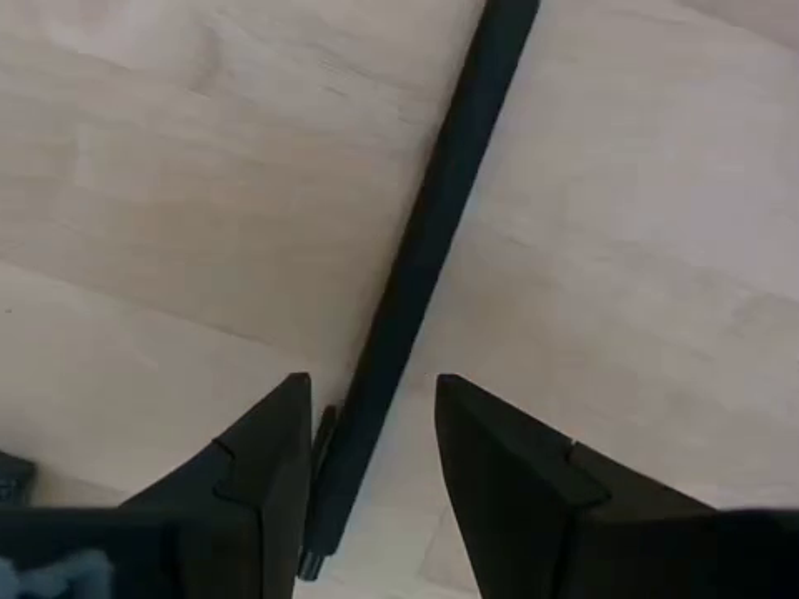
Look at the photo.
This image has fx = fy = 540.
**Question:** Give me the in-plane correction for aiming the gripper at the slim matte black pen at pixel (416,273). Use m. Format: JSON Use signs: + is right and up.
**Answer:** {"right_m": 0.010, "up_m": 0.021}

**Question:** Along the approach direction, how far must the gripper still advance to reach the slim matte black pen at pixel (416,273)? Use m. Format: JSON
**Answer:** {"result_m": 0.013}

